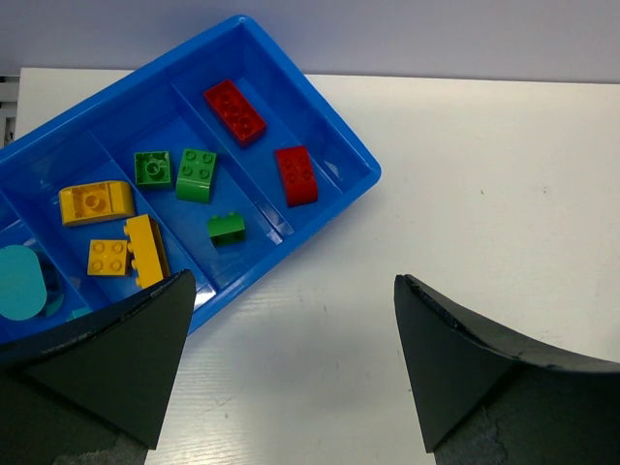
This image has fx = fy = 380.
(1) To separate the red lego at column 244, row 123 from the gripper, is it good advice to move the red lego at column 244, row 123 toward the camera image's left?
Solution: yes
(2) Name the side of the small yellow plastic lego brick at column 95, row 202 where the red lego at column 244, row 123 is, left or right.
Solution: right
(3) Suppose you stand behind the camera facing the same way. Which shoulder, left or right, is the small yellow plastic lego brick at column 95, row 202 farther from?
Solution: right
